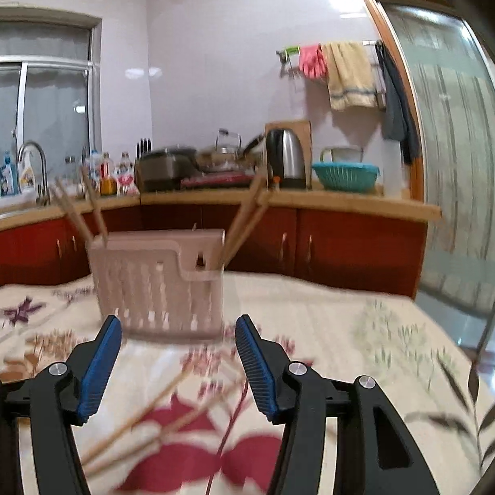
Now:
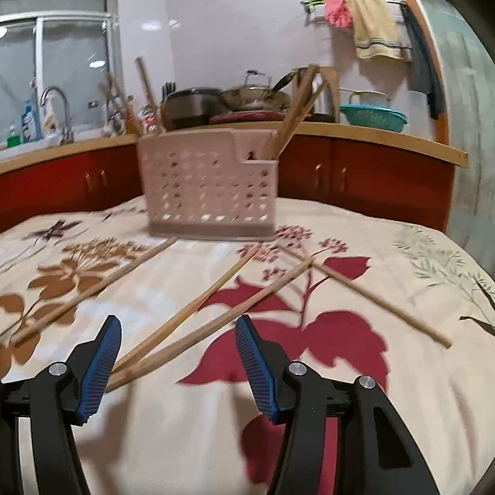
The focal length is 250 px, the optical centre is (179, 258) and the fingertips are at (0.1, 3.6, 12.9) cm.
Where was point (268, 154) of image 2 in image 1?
[214, 263]
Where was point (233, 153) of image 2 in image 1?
[177, 269]
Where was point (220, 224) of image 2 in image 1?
[166, 332]
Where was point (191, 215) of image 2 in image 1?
[139, 322]
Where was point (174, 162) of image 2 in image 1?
[121, 273]
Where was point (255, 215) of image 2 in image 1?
[200, 325]
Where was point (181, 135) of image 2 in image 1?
[127, 250]
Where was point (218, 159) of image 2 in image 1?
[162, 273]
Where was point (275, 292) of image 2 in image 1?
[207, 413]
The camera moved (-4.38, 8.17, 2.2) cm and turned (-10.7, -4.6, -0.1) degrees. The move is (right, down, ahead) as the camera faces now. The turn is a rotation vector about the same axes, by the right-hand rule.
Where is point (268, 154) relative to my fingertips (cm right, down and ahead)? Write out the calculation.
Match in image 1: (214, 263)
Lens distortion: too large to triangulate
Depth: about 29.7 cm
Right of the camera: about 11.9 cm
Down from the camera: about -13.9 cm
From the fingertips = (right, down, depth) - fingertips = (11.9, -13.9, 29.7) - (0.1, 3.6, 12.9) = (11.8, -17.5, 16.8) cm
If I closed now, would that point be between the fingertips? no
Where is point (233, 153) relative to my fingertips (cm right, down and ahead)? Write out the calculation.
Match in image 1: (177, 269)
Lens distortion: too large to triangulate
Depth: about 27.2 cm
Right of the camera: about 6.4 cm
Down from the camera: about -12.5 cm
From the fingertips = (right, down, depth) - fingertips = (6.4, -12.5, 27.2) - (0.1, 3.6, 12.9) = (6.3, -16.1, 14.3) cm
If I closed now, would that point be between the fingertips? no
